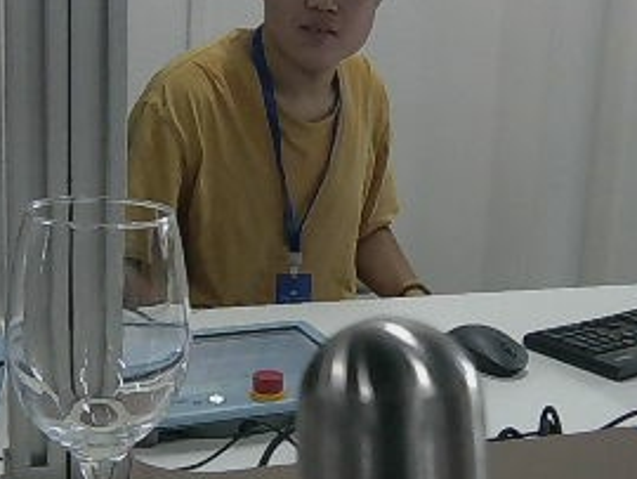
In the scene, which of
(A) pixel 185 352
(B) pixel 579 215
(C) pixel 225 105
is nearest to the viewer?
(A) pixel 185 352

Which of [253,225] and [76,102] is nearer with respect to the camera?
[76,102]

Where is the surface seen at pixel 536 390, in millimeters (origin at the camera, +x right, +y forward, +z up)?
(229, 1150, -158)

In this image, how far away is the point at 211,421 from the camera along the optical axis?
968 millimetres

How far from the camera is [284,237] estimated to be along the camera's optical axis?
158.2 cm

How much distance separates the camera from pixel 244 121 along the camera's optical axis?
152.2cm

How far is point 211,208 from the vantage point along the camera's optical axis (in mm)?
1545

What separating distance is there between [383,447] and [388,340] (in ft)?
0.048

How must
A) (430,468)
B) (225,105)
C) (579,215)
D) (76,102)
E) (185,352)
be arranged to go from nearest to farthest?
(430,468) < (185,352) < (76,102) < (225,105) < (579,215)

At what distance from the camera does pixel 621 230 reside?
2.529 m

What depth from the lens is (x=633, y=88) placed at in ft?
8.131

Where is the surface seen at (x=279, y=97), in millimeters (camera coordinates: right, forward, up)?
(-54, 1523, 197)

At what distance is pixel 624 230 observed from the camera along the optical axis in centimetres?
252.2

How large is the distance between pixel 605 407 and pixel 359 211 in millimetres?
609

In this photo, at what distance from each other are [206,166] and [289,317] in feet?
0.932

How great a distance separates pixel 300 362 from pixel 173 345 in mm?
666

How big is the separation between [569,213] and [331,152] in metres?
1.219

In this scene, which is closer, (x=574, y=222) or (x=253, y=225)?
(x=253, y=225)

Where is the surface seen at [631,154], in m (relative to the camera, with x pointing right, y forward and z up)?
(0.709, 2.487, 0.193)

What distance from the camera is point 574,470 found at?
705 mm

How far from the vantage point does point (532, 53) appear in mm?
2706

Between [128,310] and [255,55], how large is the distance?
43.83 inches

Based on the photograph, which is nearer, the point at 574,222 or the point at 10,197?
the point at 10,197
